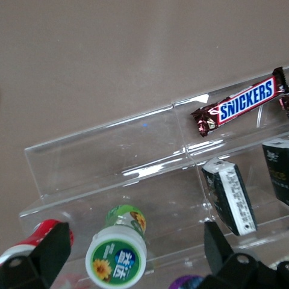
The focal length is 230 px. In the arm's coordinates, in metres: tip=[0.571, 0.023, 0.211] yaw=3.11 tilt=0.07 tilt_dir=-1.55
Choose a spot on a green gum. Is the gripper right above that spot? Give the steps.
Green gum: at (119, 253)
Where the gripper would land: (149, 171)
Gap right in the image ≈ -0.024 m
Gap up in the image ≈ -0.046 m
Image right, in the arm's axes = (cos(yaw), sin(yaw)) = (cos(3.11), sin(3.11)) = (-1.000, 0.032)
Image up, in the arm's axes = (-sin(yaw), cos(yaw)) = (-0.032, -1.000)
Move = gap right * image right + gap up * image up = -0.024 * (-1.000, 0.032) + (-0.046) * (-0.032, -1.000) = (0.025, 0.045) m
Target = tip + move = (0.571, 0.023) + (0.025, 0.045) = (0.596, 0.068) m
Distance to move = sqrt(0.025^2 + 0.045^2) = 0.051 m
Lined up (within 0.02 m)? 0.051 >= 0.02, so no
